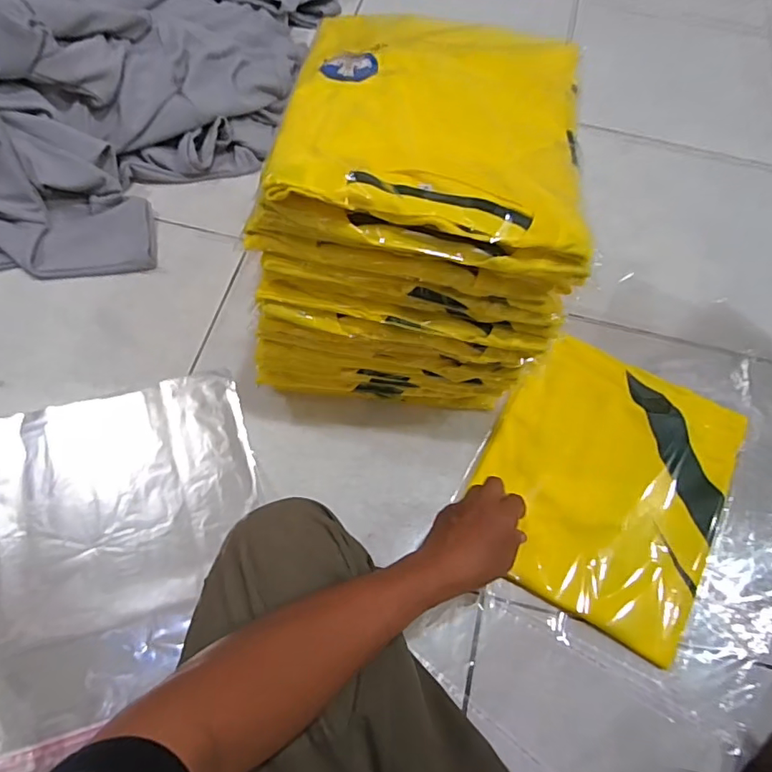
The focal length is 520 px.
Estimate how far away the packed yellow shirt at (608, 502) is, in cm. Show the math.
Edge pixels: (661, 378), (558, 610)
Actual span ≈ 30.0 cm
Span in the image = √((661 - 558)² + (610 - 378)²) = 254 px
Depth = focal length × actual span / span in the image = 520 × 30.0 / 254 = 61.4 cm
